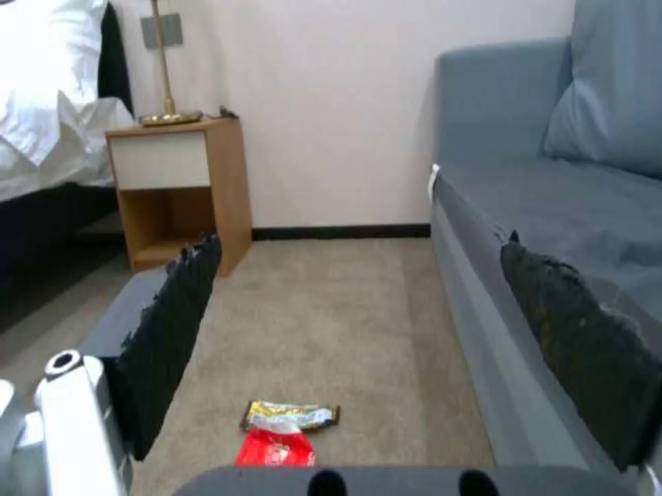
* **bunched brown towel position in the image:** no bunched brown towel in this image
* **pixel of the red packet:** (276, 449)
